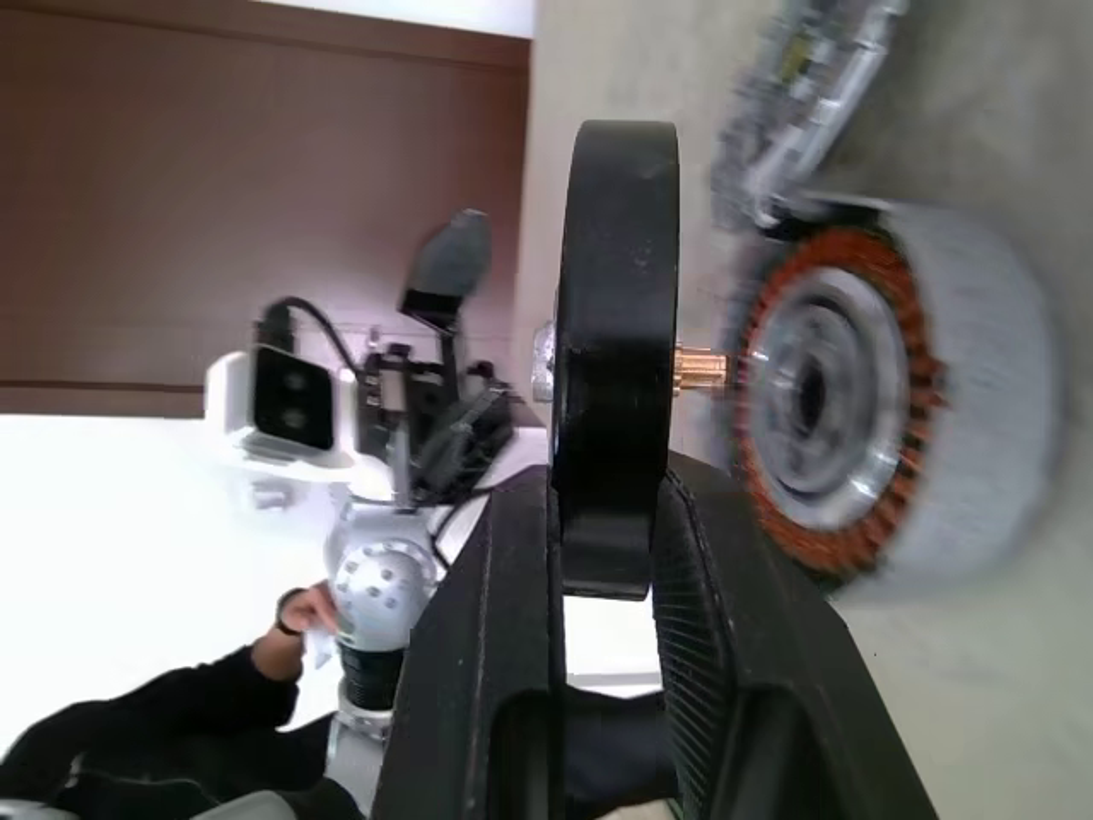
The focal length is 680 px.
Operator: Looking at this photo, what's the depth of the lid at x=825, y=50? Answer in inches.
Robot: Roughly 6.6 in.
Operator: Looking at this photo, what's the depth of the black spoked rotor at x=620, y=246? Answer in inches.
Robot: Roughly 3.4 in.
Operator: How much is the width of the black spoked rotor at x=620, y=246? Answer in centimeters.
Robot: Roughly 1.5 cm.
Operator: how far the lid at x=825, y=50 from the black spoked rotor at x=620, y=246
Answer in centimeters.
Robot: Roughly 12.4 cm.
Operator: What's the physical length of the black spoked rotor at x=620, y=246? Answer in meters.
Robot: Roughly 0.069 m.
